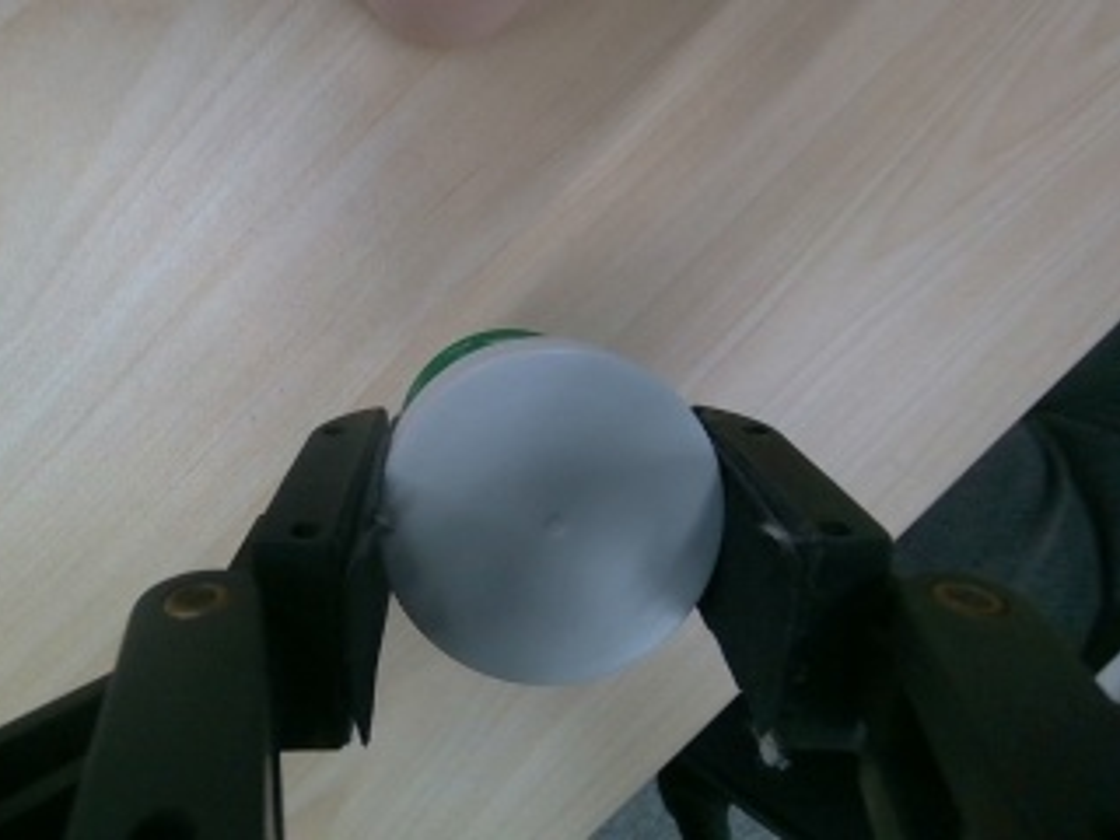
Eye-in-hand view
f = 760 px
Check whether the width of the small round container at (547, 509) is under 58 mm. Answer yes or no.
Yes.

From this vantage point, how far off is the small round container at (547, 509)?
Approx. 3.5 in.

